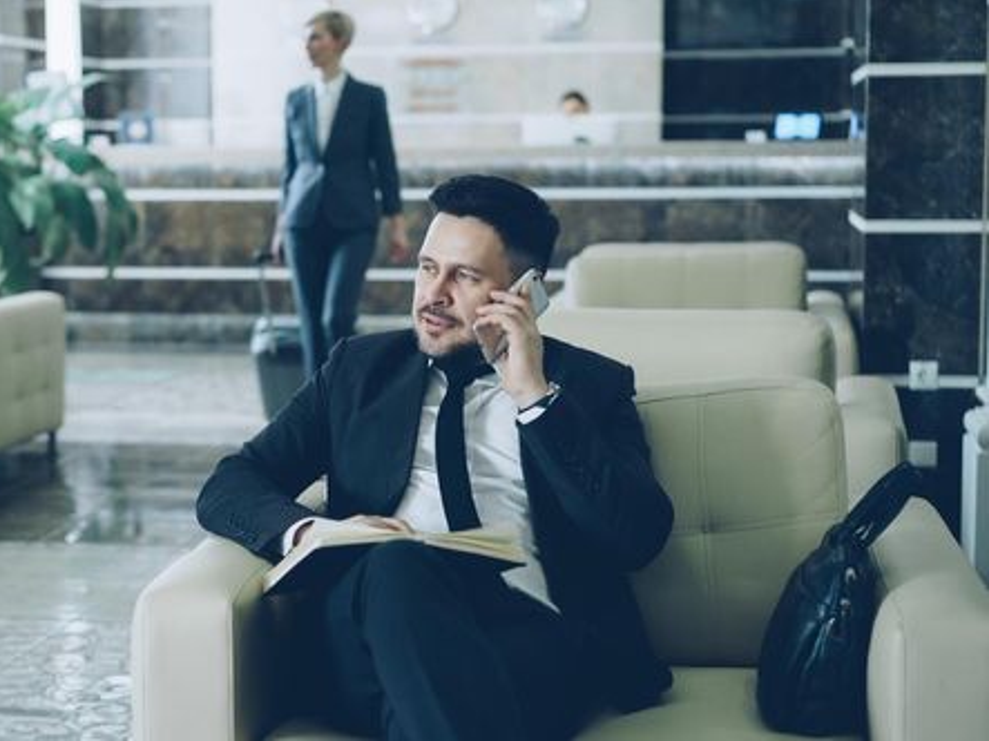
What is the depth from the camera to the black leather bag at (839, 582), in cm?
248.4
